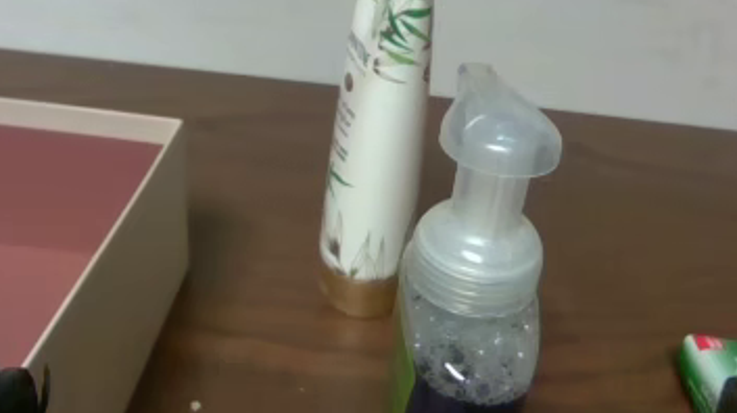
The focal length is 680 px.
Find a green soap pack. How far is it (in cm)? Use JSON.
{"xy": [717, 359], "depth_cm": 32.0}
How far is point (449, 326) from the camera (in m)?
0.203
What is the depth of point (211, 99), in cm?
57.4
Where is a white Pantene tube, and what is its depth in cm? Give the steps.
Position in the image: (387, 67)
Edge pixels: (342, 93), (425, 103)
Size in the image = sqrt((425 - 342)^2 + (103 - 93)^2) = 84 px
Actual size ≈ 3.8 cm
Depth = focal length * actual size / size in the image = 680 * 3.8 / 84 = 30.8 cm
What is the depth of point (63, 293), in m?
0.350
